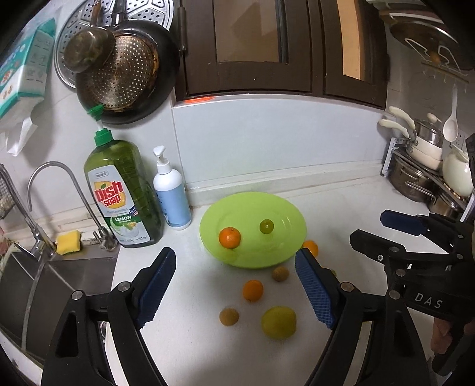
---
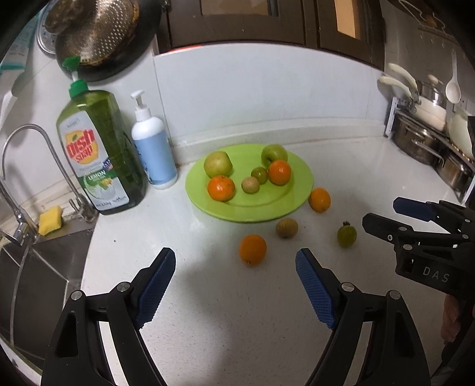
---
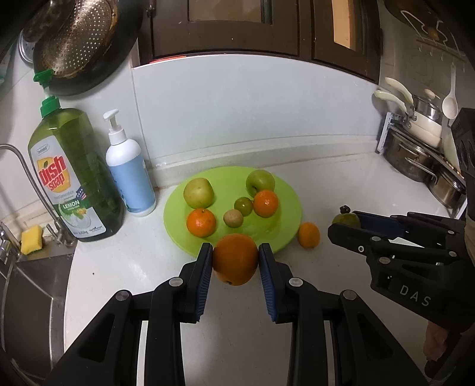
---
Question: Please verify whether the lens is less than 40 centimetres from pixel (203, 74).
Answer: Yep

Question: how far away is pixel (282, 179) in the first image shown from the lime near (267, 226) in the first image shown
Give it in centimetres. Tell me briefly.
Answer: About 17.2 centimetres, straight-line.

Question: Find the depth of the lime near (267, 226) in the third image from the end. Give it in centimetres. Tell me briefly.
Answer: Somewhere near 35.7 centimetres.

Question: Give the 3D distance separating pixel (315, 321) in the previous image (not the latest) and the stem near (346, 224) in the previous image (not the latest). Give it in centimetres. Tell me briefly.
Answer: My estimate is 13.1 centimetres.

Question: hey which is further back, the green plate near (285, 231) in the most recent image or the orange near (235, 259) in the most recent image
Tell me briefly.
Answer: The green plate is the more distant one.

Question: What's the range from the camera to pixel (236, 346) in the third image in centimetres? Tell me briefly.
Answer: Maybe 14.7 centimetres.

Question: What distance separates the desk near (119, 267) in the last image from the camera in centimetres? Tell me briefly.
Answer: It's 21.8 centimetres away.

